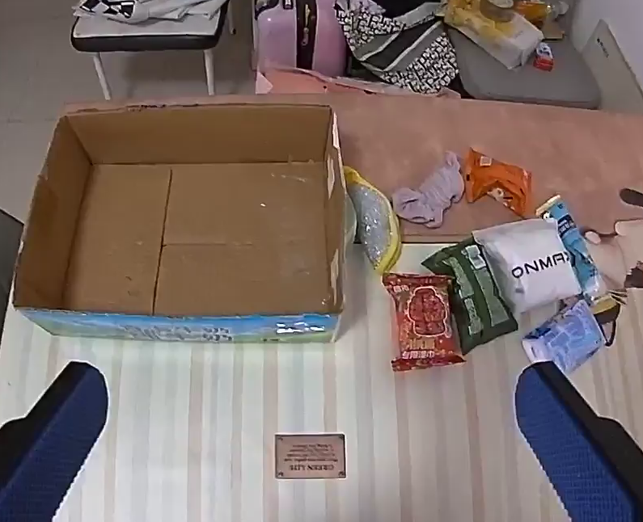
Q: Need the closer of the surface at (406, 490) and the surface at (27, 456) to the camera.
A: the surface at (27, 456)
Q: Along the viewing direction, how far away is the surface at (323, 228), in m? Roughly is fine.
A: about 0.60 meters
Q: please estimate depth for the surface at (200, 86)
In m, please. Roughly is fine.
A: about 1.57 meters
